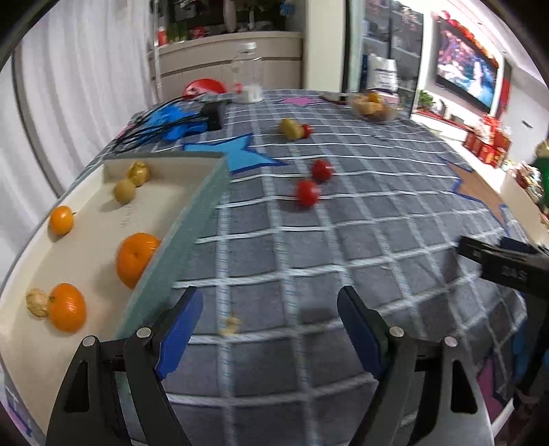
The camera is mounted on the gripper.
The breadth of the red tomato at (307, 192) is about 2cm.
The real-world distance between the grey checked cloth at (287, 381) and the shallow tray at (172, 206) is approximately 17cm.
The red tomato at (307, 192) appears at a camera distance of 17cm.
